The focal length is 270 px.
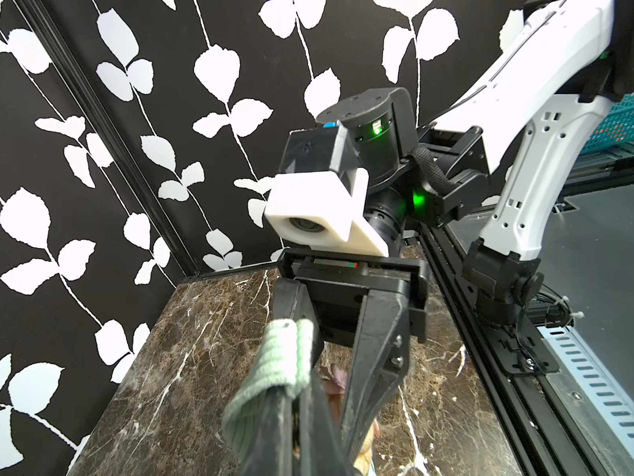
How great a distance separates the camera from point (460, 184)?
22.8 centimetres

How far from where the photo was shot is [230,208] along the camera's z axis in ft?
2.497

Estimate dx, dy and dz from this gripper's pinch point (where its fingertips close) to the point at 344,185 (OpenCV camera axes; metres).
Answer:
(0.020, -0.072, 0.032)

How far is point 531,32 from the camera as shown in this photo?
0.276 metres

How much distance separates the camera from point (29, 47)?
48.8 centimetres

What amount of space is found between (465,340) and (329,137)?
0.488 metres

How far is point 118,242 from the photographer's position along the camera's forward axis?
0.633 m

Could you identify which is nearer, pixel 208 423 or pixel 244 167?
pixel 208 423

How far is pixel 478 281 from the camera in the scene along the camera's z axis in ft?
1.371

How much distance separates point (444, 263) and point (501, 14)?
468 millimetres

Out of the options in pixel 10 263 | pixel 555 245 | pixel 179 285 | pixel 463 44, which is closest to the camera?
pixel 10 263

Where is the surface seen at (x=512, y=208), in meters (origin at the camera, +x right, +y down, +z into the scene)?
(0.258, -0.037, 0.375)

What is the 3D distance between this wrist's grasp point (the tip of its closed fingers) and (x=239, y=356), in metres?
0.525

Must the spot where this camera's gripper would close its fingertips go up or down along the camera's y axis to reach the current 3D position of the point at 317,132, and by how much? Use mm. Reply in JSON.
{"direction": "up", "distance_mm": 99}

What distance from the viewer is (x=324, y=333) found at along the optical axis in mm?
178

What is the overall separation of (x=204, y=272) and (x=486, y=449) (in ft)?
2.687

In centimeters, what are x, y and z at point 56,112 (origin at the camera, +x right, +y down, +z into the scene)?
(-56.2, -25.2, 52.3)

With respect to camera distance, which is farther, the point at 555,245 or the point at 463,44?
the point at 555,245

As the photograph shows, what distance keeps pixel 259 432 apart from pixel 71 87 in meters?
0.828

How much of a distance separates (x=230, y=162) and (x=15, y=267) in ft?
1.506

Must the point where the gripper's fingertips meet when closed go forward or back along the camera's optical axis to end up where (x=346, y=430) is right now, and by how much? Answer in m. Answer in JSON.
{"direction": "forward", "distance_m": 0.027}

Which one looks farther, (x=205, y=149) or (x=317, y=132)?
(x=205, y=149)

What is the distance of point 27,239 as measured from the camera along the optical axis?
1.463 ft

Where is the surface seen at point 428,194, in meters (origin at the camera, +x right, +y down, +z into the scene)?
(0.089, -0.034, 0.222)

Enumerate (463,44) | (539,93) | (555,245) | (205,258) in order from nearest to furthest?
1. (539,93)
2. (463,44)
3. (555,245)
4. (205,258)

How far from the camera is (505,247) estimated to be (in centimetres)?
38.7

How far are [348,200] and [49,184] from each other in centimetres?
66.9
